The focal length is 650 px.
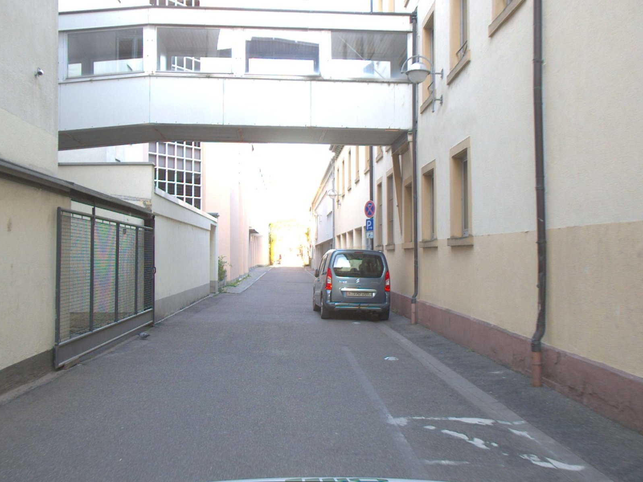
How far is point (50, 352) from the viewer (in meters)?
7.90

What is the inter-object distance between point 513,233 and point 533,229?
2.41 feet

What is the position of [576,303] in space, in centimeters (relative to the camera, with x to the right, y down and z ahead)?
(275, 64, 709)

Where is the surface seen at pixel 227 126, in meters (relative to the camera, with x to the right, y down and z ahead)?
(-2.22, -2.59, 15.33)

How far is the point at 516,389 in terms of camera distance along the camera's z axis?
7905mm

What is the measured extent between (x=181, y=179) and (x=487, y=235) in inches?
1006

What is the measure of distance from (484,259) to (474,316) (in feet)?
3.61

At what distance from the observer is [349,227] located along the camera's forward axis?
33.2m

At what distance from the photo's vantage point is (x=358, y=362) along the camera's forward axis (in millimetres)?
10056

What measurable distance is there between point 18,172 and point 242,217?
35774 millimetres

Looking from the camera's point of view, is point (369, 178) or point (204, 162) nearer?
point (369, 178)

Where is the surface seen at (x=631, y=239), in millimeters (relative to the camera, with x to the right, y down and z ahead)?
(2794, -14, 5945)

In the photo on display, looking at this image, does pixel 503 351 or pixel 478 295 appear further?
pixel 478 295

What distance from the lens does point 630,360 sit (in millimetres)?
5980

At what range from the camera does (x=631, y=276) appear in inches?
235

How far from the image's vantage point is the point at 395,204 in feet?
63.1

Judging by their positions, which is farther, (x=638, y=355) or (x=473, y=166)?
(x=473, y=166)

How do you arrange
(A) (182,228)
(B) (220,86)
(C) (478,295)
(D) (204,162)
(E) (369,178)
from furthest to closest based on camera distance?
(D) (204,162)
(E) (369,178)
(A) (182,228)
(B) (220,86)
(C) (478,295)

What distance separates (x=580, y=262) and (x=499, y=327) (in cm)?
284

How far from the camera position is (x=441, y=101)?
43.4 feet

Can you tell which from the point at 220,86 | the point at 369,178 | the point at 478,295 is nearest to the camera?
the point at 478,295

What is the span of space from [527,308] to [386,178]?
1263 cm

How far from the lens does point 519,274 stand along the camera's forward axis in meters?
8.87
